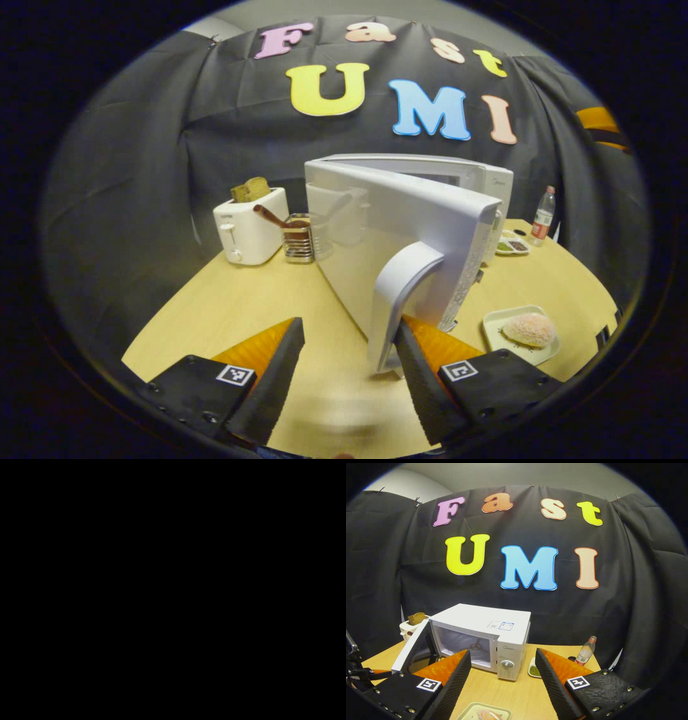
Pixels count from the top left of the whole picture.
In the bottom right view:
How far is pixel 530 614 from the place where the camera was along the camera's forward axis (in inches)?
24.42

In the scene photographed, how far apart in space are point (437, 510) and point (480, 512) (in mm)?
394

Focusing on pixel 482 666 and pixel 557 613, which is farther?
pixel 557 613

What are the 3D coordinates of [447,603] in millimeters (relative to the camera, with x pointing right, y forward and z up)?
(-488, 812, -94)

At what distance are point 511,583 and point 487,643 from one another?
1.341 feet

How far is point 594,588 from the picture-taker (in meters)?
0.699

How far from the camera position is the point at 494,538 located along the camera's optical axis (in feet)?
2.414

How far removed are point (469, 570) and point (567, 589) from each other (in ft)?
1.999

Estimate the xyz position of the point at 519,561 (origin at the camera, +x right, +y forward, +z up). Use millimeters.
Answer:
(19, 740, 199)

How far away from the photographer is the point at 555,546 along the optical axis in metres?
0.709

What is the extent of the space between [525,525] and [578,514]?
405 millimetres

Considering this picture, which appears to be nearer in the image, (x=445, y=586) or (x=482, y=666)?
(x=482, y=666)

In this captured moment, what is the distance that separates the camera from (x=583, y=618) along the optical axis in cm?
72.4

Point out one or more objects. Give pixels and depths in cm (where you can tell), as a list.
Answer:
- knob (507, 664): 36.1 cm
- food (490, 717)

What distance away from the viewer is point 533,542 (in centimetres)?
72.0

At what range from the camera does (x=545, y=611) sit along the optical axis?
0.758 metres

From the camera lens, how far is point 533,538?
71.7 cm
